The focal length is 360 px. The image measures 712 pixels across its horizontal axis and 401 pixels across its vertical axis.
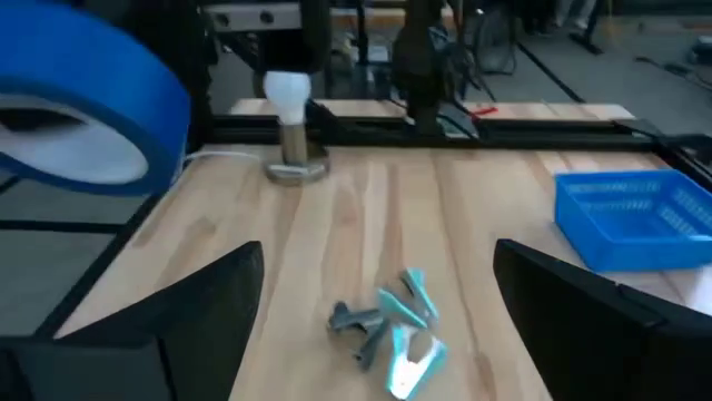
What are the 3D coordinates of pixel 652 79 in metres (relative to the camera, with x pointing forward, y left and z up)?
(2.793, -2.337, 0.942)

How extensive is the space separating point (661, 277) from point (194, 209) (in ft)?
1.744

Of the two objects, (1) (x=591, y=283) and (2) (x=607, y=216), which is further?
(2) (x=607, y=216)

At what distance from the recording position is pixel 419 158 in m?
0.551

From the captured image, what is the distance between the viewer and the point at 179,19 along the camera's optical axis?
483mm

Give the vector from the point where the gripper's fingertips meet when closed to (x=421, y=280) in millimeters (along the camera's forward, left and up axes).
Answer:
(234, -53, -57)

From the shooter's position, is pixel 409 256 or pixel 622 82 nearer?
pixel 409 256

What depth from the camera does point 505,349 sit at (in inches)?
12.13

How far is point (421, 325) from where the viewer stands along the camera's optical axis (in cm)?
31.8

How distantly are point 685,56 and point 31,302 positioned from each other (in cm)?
486.9

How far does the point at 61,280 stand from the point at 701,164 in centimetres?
196.0

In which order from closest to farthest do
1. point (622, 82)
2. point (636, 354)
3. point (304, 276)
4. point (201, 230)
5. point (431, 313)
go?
point (636, 354) < point (431, 313) < point (304, 276) < point (201, 230) < point (622, 82)

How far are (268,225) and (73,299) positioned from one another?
0.671ft

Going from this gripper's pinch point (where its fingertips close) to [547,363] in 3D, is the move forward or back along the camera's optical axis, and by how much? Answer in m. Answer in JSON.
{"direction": "back", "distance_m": 0.026}

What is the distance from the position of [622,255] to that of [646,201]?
13.6 cm

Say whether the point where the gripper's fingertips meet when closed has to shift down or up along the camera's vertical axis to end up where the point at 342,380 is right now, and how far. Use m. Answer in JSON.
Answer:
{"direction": "down", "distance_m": 0.126}

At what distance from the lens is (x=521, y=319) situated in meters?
0.093

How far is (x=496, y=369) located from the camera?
0.966 ft

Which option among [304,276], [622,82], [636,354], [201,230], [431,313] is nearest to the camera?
[636,354]

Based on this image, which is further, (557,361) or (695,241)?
(695,241)

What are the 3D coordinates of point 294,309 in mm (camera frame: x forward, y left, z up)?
(343, 57, -103)

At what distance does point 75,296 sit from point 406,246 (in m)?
0.344

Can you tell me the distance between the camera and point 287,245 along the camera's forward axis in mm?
410

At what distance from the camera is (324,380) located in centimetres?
29.0

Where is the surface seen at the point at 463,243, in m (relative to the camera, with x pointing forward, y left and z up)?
(0.409, -0.124, -0.049)

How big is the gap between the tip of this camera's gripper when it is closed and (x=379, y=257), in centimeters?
28.9

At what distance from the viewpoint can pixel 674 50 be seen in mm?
3336
